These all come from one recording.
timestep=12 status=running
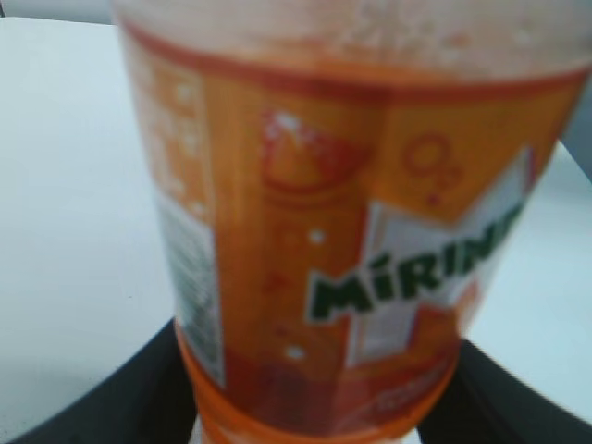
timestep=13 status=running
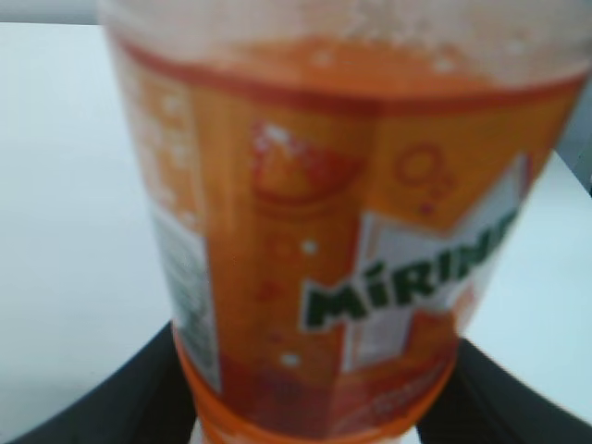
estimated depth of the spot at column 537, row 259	24.6 centimeters.
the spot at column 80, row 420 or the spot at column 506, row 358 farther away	The spot at column 506, row 358.
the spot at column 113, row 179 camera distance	28.1 centimeters.
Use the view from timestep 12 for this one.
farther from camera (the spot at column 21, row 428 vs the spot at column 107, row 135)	The spot at column 107, row 135.
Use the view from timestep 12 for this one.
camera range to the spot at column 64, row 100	34.8 centimeters.
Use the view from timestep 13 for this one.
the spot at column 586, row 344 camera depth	20.8 centimeters.
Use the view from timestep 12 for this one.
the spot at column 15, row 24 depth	44.9 centimeters.
